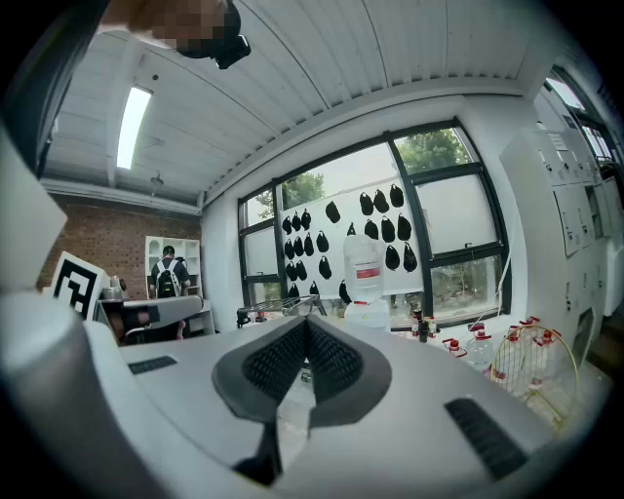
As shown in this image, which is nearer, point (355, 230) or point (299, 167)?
point (355, 230)

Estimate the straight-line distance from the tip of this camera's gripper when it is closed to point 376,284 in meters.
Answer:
0.93

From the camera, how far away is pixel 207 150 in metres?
1.47

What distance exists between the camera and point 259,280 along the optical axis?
7.006ft

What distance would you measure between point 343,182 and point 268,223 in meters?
1.17

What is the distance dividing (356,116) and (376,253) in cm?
138.9

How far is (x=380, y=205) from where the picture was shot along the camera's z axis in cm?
139.9

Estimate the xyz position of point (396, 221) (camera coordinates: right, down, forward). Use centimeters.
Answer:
(81.3, -24.0, 132.7)

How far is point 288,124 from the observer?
1405 mm

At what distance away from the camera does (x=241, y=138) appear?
4.794 feet

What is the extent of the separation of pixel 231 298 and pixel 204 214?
6.139ft

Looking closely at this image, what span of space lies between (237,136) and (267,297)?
224.0cm

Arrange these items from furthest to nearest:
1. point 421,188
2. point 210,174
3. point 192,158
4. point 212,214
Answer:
1. point 212,214
2. point 210,174
3. point 192,158
4. point 421,188

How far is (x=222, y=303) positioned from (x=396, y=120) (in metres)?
3.46

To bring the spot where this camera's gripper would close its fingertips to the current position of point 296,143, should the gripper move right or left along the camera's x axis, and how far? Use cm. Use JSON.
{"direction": "left", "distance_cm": 18.6}

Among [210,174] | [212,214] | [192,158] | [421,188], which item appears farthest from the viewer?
[212,214]

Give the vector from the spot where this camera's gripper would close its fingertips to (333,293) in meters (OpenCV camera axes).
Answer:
(0.242, 0.495, 1.530)

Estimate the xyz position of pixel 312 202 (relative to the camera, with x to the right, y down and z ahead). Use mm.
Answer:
(-11, -544, 1780)

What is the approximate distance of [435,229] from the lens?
113.1cm

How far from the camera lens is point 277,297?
2.04 metres

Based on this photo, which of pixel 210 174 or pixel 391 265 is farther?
pixel 210 174

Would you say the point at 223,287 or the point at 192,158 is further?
the point at 223,287

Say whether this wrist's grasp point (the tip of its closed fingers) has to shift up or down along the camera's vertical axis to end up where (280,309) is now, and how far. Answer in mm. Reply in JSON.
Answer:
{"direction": "down", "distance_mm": 413}

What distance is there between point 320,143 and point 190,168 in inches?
75.79

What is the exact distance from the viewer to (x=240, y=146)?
1.58m

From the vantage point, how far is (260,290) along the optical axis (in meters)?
2.23

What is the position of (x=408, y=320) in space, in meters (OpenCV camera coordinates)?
(0.974, 0.764, 1.275)
